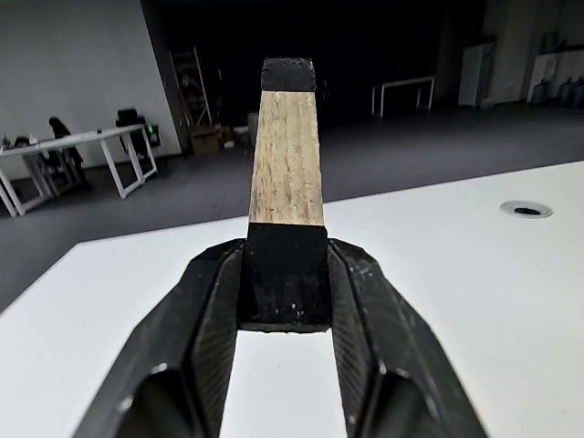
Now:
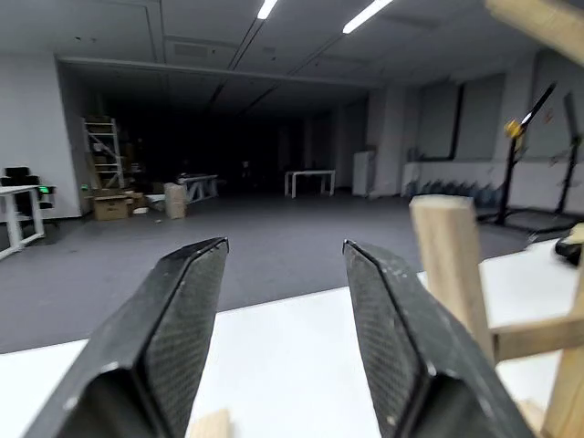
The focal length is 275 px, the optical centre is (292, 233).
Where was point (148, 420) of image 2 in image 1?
on the gripper
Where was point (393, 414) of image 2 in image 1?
on the gripper
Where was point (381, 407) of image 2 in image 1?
on the gripper
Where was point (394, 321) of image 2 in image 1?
on the gripper
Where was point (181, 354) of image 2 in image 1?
on the gripper
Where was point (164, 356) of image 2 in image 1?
on the gripper
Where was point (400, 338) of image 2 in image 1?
on the gripper
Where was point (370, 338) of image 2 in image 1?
on the gripper
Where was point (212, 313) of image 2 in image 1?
on the gripper
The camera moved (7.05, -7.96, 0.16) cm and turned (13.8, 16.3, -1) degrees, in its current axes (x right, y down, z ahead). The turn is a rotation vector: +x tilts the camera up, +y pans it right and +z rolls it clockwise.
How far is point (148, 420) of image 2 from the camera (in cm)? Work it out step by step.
In image 1: it moves with the camera, so can't triangulate
Depth by eye ≈ 5.5 cm
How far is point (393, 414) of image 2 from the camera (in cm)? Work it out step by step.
In image 1: it moves with the camera, so can't triangulate
Depth by eye ≈ 6.0 cm
